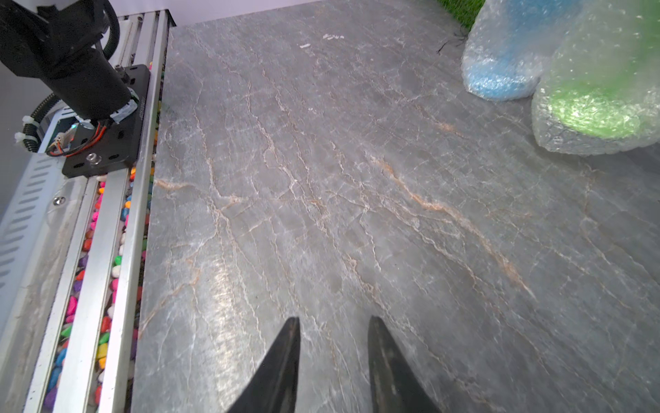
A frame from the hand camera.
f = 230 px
Input: To center the gripper on the bubble wrap seen at (596, 98), go left or right?
Output: right
Input: Distance of the bubble wrap seen at (596, 98) from the lens?
Output: approx. 196 millimeters
Input: In the robot's wrist image, does the tool tip move up or down to aim at the bubble wrap seen at (596, 98)?
Output: up
